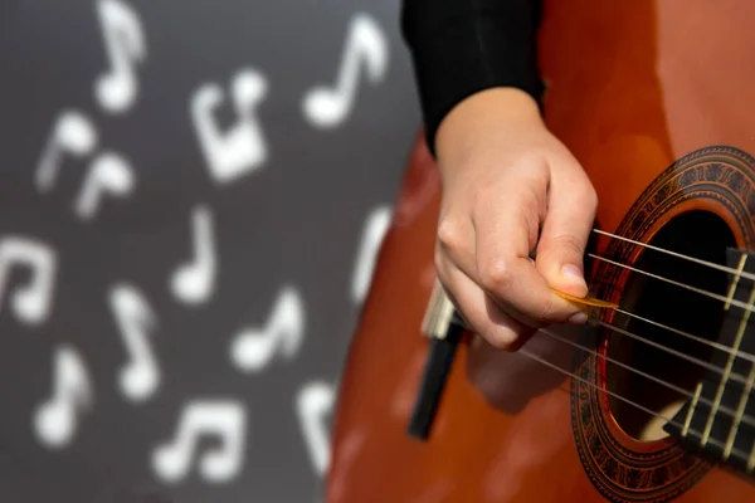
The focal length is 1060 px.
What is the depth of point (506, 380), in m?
0.404
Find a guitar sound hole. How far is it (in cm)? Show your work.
Location: (670, 315)
Opposite edges: (632, 435), (705, 211)
Apparent span = √((705 − 632)² + (435 − 211)²) = 236 px
Actual span ≈ 8.5 cm
Depth = focal length × actual span / apparent span = 1060 × 8.5 / 236 = 38.2 cm
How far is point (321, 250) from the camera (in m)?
0.563
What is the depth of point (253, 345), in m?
0.563
